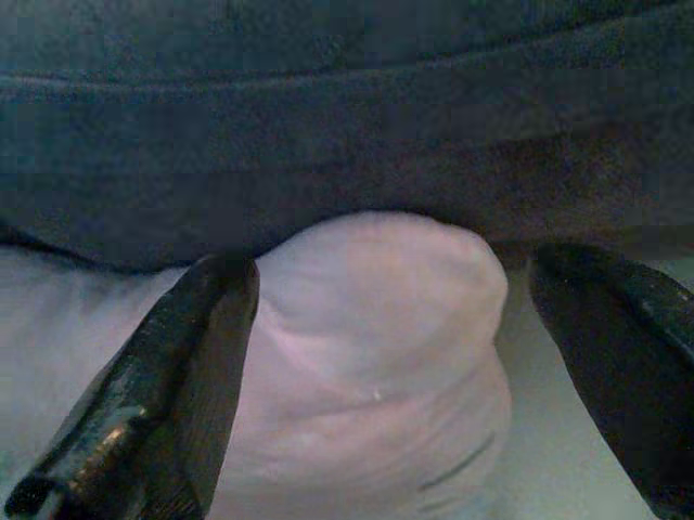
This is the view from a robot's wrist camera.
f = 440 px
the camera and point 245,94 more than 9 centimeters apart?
yes
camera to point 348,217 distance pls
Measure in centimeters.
Looks like 20.0 centimeters.
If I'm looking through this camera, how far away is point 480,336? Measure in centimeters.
Looks like 21.1 centimeters.
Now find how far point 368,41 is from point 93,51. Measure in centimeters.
I get 9.6 centimeters.
